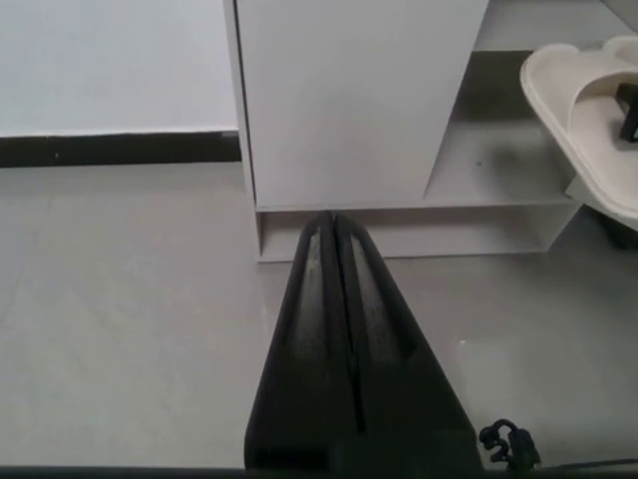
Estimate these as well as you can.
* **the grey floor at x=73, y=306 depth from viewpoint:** 53.0 centimeters
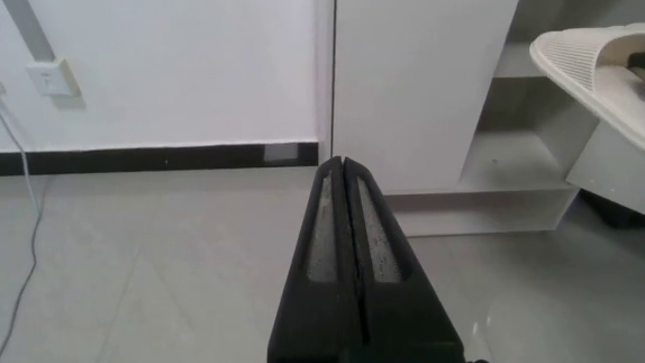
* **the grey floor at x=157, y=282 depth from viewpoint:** 56.7 centimeters
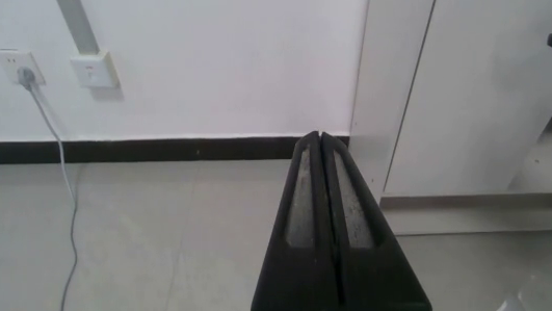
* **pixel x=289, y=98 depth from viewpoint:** 63.3 centimeters
